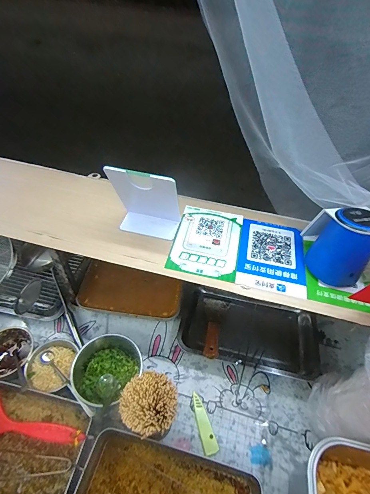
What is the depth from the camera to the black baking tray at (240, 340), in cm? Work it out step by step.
Opposite edges: (180, 319), (319, 352)
True size across the view ≈ 34.4 cm
Size in the image = √((319 − 180)² + (352 − 319)²) = 143 px
Focal length ≈ 280 px
Depth = focal length × true size ÷ size in the image = 280 × 34.4 ÷ 143 = 67.4 cm
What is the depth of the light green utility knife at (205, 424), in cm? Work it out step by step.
Opposite edges: (193, 391), (213, 455)
True size across the view ≈ 13.3 cm
Size in the image = √((213 − 193)² + (455 − 391)²) = 67 px
Depth = focal length × true size ÷ size in the image = 280 × 13.3 ÷ 67 = 55.6 cm
